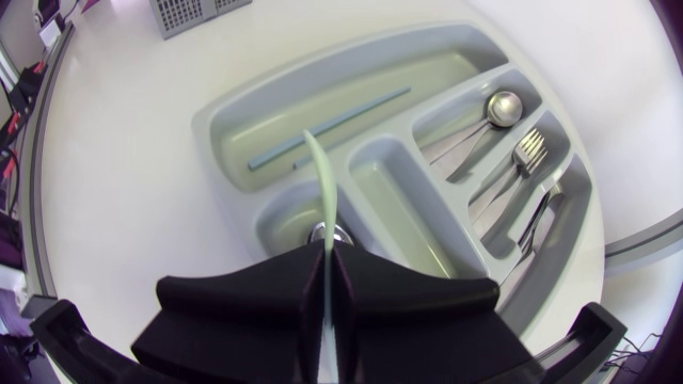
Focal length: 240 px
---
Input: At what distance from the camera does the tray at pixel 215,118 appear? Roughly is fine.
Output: 16 cm.
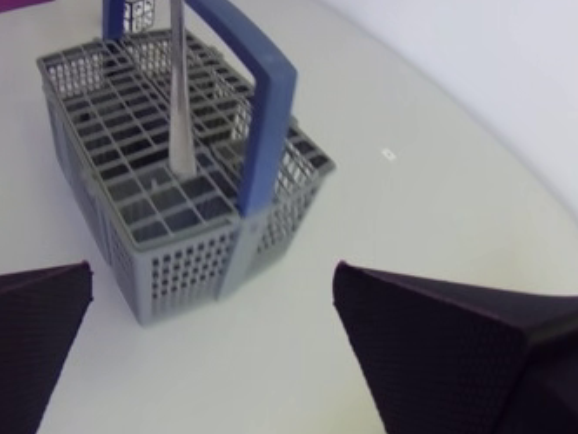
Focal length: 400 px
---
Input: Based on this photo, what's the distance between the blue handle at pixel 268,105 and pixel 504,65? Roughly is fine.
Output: 59 cm.
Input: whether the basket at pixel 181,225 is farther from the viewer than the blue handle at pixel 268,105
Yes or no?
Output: Yes.
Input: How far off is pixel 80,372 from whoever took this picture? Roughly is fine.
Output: 24 cm.
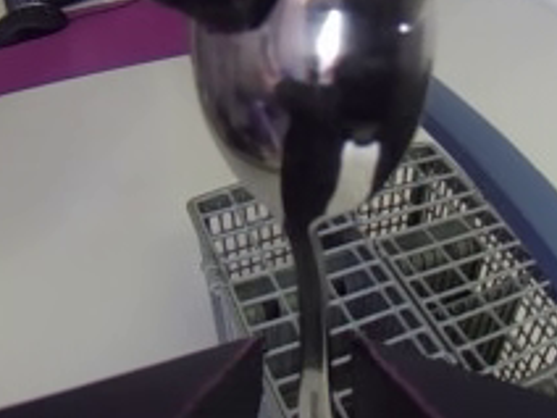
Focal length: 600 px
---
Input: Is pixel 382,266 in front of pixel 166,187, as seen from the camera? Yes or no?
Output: Yes.
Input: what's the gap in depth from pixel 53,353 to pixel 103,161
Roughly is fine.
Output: 17 cm.
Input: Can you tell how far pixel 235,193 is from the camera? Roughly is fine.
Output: 31 cm.
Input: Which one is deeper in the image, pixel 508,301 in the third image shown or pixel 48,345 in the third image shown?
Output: Pixel 48,345 in the third image shown.
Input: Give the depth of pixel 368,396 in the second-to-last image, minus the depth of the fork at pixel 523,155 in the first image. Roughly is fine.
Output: 8 cm.
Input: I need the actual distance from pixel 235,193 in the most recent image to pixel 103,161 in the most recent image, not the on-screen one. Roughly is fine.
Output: 28 cm.
